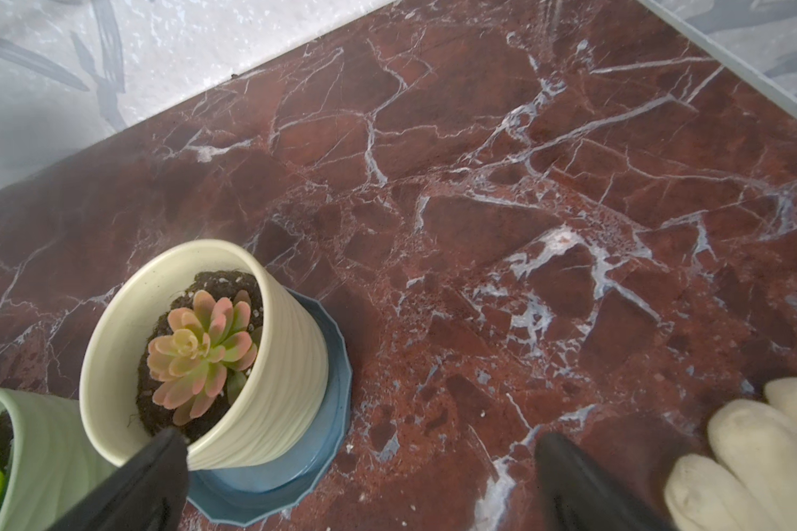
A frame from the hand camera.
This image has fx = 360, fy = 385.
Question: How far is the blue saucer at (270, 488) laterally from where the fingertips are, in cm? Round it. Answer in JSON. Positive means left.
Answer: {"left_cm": 6}

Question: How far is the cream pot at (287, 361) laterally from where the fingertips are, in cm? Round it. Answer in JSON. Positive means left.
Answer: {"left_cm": 4}

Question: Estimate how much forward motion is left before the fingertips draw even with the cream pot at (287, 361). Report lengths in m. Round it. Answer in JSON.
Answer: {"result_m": 0.07}

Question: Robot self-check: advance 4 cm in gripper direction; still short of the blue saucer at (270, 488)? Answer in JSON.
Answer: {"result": true}

